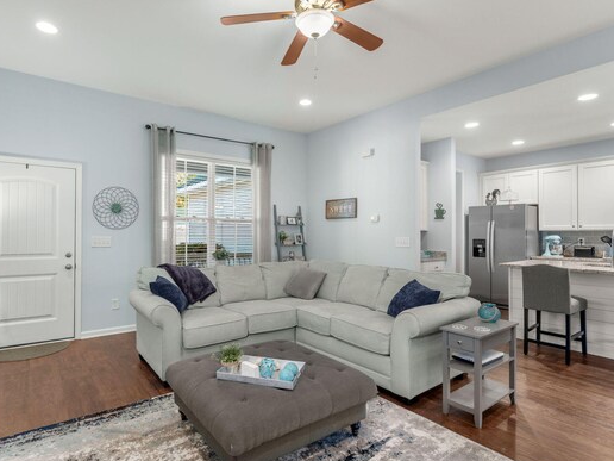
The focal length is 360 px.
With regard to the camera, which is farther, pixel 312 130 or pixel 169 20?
pixel 312 130

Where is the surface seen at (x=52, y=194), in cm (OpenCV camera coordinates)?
(-288, -40, 397)

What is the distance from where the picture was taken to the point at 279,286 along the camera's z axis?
4252mm

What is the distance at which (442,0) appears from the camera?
106 inches

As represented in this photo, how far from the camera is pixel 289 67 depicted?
370 cm

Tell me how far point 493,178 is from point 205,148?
17.5 ft

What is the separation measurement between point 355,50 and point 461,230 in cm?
422

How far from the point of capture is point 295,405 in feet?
5.91

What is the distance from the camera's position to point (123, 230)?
14.5ft

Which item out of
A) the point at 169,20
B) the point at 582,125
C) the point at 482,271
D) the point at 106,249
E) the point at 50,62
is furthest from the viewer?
the point at 482,271

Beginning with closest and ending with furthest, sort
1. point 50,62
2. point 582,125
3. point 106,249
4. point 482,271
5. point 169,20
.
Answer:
point 169,20 < point 50,62 < point 106,249 < point 582,125 < point 482,271

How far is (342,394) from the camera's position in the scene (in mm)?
1998

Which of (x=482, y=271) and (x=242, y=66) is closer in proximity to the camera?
(x=242, y=66)

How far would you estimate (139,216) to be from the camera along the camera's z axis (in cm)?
453

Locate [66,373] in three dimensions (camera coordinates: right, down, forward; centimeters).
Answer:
(-216, 128, 313)

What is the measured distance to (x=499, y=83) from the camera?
3.79m

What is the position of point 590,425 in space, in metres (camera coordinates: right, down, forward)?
(1.83, 1.27, 2.41)

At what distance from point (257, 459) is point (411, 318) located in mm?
1407

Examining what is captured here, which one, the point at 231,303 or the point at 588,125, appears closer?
the point at 231,303

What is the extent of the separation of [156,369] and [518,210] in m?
5.74

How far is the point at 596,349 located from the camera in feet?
12.5

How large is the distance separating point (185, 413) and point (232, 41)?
2.98 metres

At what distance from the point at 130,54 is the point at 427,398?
399 cm
